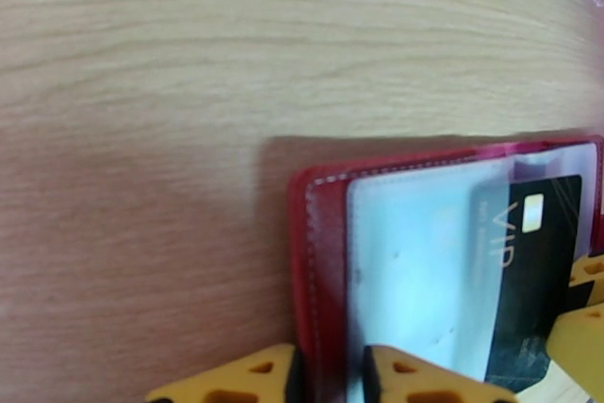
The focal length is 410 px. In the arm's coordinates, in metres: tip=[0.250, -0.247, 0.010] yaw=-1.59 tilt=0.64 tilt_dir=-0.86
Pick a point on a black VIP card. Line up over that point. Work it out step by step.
Black VIP card: pixel (538, 222)
Going straight down, the gripper lands at: (334, 358)
Gap right in the picture ≈ 0.070 m
Gap up in the picture ≈ 0.026 m
Picture right, in the arm's axes = (cos(yaw), sin(yaw)) = (cos(-1.59), sin(-1.59)) = (-0.019, -1.000)
Picture up, in the arm's axes = (-sin(yaw), cos(yaw)) = (1.000, -0.019)
Move = gap right × picture right + gap up × picture up = 0.070 × (-0.019, -1.000) + 0.026 × (1.000, -0.019) = (0.025, -0.070) m
New position = tip + move = (0.250, -0.247) + (0.025, -0.070) = (0.275, -0.317) m
Distance to move = √(0.025² + (-0.070)²) = 0.074 m
Lined up to begin with (within 0.02 m)? 0.074 ≥ 0.02, so no
